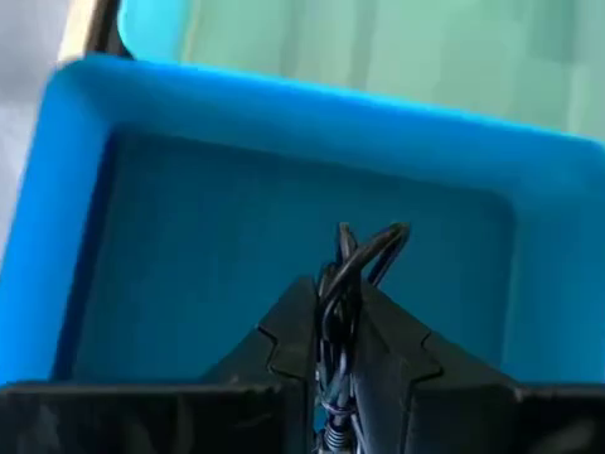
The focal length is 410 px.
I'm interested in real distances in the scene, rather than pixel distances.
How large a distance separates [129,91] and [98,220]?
7.3 cm

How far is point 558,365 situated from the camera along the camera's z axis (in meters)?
0.19

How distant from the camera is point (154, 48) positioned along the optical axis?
21.0 centimetres

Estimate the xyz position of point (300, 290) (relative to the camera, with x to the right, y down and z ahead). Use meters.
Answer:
(0.000, 0.015, 0.094)

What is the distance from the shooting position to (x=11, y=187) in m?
0.23

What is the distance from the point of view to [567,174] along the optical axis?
0.20 metres

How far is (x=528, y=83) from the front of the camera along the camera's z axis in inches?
9.79

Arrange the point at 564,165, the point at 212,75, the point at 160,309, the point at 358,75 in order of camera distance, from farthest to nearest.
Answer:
the point at 358,75
the point at 160,309
the point at 564,165
the point at 212,75

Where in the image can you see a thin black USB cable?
(356,259)

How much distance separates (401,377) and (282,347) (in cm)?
1.9

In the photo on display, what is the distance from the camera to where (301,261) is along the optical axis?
0.23 meters

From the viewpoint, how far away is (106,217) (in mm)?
226

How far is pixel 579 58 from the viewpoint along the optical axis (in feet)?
0.83

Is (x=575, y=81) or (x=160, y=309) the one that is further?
(x=575, y=81)

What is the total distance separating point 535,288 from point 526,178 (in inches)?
2.31

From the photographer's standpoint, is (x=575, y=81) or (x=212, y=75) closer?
(x=212, y=75)

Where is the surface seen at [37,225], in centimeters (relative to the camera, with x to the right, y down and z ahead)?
(-11.7, -0.1, 17.8)

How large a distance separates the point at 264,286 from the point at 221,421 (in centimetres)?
19.3
